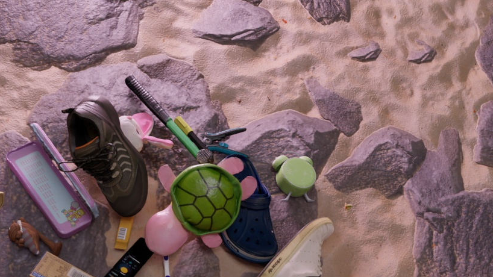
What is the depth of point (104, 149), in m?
0.946
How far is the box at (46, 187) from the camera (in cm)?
104.0
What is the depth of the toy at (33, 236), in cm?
100.1
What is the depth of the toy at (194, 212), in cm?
103.7
